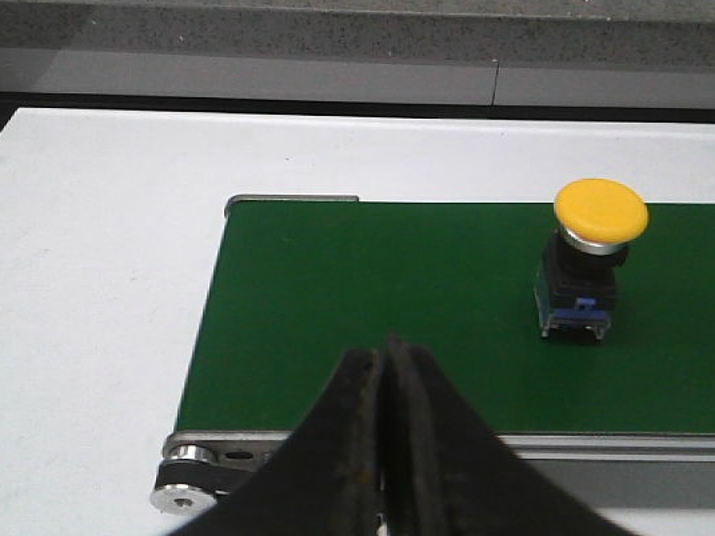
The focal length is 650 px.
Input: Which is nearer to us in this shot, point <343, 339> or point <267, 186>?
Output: point <343, 339>
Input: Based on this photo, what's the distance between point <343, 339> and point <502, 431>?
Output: ~9 cm
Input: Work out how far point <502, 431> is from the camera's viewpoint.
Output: ~29 cm
